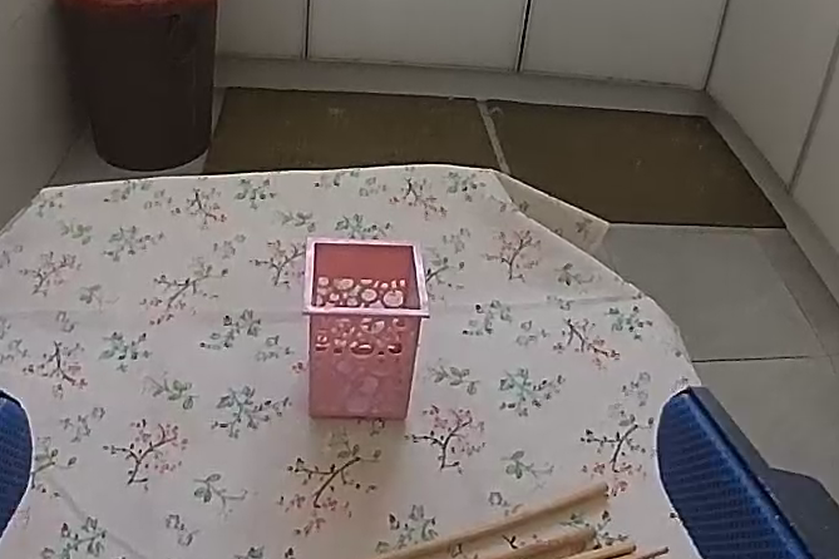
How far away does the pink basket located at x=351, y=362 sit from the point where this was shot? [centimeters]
48.3 centimeters

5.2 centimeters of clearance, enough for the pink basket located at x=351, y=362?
No

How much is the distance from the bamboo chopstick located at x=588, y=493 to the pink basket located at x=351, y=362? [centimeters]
17.9 centimeters

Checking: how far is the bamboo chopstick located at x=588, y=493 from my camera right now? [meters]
0.458 meters

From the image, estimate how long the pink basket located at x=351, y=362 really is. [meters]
0.120 meters

